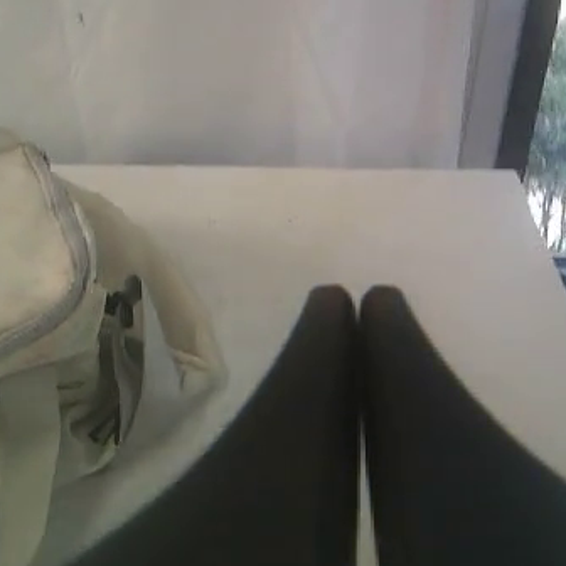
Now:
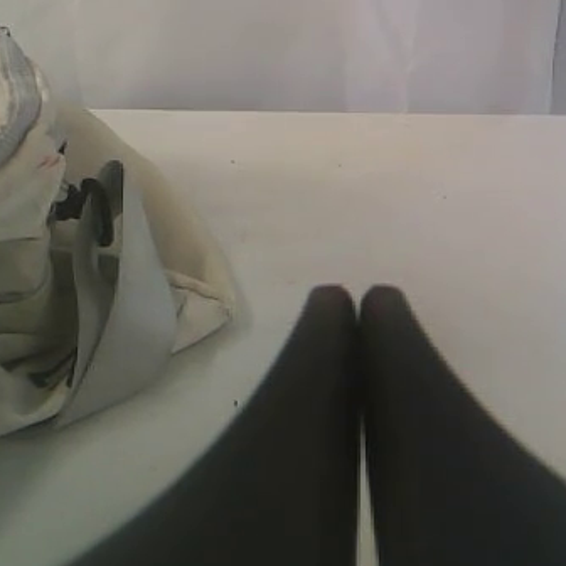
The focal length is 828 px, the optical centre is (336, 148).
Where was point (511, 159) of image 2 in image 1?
[423, 212]
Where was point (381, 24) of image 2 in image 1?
[326, 93]
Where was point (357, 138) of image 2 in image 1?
[306, 193]
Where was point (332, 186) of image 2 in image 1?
[286, 245]
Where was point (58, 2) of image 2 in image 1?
[64, 80]
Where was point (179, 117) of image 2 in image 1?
[165, 172]
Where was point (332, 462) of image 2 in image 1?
on the gripper
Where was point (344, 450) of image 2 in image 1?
on the gripper
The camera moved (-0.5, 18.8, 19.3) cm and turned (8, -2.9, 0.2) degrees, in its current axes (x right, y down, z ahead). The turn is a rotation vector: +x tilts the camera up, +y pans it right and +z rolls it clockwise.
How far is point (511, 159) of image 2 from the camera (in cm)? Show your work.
Same point in image 1: (423, 212)
Lens distortion: small
Without the rotation = (423, 212) rotated by (-8, 2.9, -0.2) degrees = (468, 331)
Shift in y = 331 - 159 = 172 px
Pixels from centre = 331 - 148 = 183 px
Depth = (focal length * move down - pixels from centre * move ahead) / shift = (828 * 18.8 - 183 * 19.3) / 172 = (15566.4 - 3531.9) / 172 = 12034.5 / 172 = 70.0 cm
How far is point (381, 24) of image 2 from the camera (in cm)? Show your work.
Same point in image 1: (326, 93)
Lens distortion: small
Without the rotation = (326, 93) rotated by (-8, 2.9, -0.2) degrees = (368, 209)
Shift in y = 209 - 24 = 185 px
Pixels from centre = 209 - 148 = 61 px
Depth = (focal length * move down - pixels from centre * move ahead) / shift = (828 * 18.8 - 61 * 19.3) / 185 = (15566.4 - 1177.3) / 185 = 14389.1 / 185 = 77.8 cm
